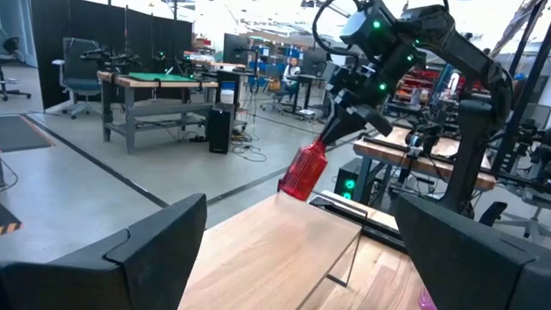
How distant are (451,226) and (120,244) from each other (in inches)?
3.37

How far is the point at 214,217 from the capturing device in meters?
2.297

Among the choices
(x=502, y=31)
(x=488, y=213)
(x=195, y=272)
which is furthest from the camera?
(x=502, y=31)

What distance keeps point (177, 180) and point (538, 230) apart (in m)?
3.287

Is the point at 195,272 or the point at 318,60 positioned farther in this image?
the point at 318,60

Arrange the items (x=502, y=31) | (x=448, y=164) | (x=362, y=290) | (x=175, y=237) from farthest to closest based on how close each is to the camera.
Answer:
1. (x=502, y=31)
2. (x=448, y=164)
3. (x=362, y=290)
4. (x=175, y=237)

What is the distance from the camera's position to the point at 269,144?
4.420m

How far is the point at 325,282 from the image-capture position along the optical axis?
598 mm

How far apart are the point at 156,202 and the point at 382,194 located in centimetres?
201.0

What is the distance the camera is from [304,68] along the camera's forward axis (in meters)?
5.380

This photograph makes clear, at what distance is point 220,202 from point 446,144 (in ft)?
6.000

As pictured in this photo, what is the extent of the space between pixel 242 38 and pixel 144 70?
1672 mm

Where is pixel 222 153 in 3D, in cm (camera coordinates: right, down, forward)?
(-69.4, -1.6, 373.6)

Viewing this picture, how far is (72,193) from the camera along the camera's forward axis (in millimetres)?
2352

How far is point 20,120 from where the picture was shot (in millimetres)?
3895

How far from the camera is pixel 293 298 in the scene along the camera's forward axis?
359mm

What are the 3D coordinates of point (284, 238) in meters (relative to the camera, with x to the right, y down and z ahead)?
(0.016, 0.142, 0.480)

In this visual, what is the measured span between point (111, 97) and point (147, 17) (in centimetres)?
155.3

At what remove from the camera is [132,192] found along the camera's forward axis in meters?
2.494

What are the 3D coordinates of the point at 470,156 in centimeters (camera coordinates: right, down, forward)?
(41.3, 0.3, 59.0)

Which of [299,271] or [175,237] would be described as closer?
[175,237]

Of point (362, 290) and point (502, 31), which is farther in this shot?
point (502, 31)

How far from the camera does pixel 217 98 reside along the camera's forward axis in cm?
420.2
